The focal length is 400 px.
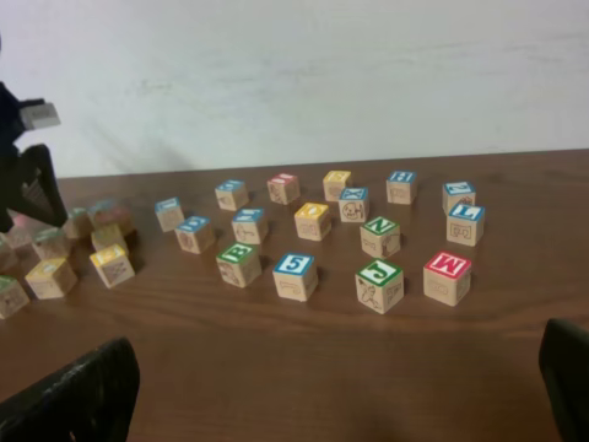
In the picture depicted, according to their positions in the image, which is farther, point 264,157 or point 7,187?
point 264,157

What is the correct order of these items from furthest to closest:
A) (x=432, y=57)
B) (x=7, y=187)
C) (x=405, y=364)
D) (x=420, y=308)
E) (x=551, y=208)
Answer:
(x=432, y=57), (x=551, y=208), (x=7, y=187), (x=420, y=308), (x=405, y=364)

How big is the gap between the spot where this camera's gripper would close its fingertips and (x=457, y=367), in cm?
22.3

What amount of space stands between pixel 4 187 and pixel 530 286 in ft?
1.536

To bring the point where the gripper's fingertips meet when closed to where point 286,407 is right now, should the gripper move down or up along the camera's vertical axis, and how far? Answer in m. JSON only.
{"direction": "down", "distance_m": 0.095}

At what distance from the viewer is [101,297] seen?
16.88 inches

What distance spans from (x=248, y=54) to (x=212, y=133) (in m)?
0.142

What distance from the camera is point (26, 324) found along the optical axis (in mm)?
414

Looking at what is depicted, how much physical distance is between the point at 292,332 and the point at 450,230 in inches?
7.54

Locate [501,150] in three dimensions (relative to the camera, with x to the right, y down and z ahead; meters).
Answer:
(0.303, -0.104, 0.558)

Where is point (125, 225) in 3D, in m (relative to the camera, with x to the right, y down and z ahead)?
(-0.216, 0.005, 0.533)

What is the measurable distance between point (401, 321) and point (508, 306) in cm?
8.9

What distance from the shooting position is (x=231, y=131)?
648 mm

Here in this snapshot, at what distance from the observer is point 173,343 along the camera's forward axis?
13.86 inches

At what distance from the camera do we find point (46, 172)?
1.278ft

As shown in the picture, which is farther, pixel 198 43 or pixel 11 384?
pixel 198 43

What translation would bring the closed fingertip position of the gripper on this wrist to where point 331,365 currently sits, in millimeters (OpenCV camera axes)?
(21, 75, 205)

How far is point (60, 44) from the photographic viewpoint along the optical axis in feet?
2.106

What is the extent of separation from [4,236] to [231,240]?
1.023ft

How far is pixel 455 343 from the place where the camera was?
0.293m

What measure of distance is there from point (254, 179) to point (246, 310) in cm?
29.0

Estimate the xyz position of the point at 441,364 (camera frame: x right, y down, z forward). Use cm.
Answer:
(10.7, 10.4, 28.1)

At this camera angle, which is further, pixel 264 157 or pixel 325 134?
pixel 264 157

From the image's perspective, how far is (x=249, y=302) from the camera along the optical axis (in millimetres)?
379

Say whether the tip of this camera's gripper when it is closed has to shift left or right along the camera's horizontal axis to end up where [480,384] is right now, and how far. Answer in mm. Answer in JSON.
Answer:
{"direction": "right", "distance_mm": 119}

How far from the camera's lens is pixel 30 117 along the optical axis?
0.407m

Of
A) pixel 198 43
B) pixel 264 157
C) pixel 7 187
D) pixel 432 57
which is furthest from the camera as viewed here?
pixel 264 157
